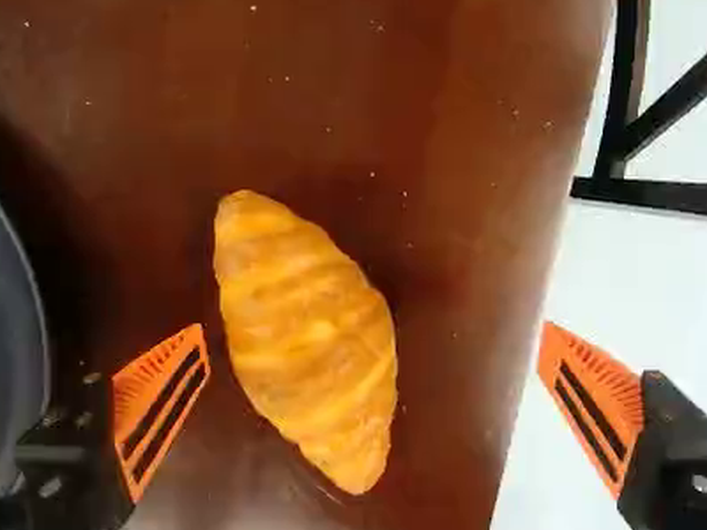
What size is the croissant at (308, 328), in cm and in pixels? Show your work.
Physical size: about 12.7 cm
Edges: (285, 207), (339, 487)
Apparent size = sqrt((339 - 285)^2 + (487 - 207)^2) = 285 px
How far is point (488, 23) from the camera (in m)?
0.192
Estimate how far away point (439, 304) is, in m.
0.210
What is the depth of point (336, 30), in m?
0.184
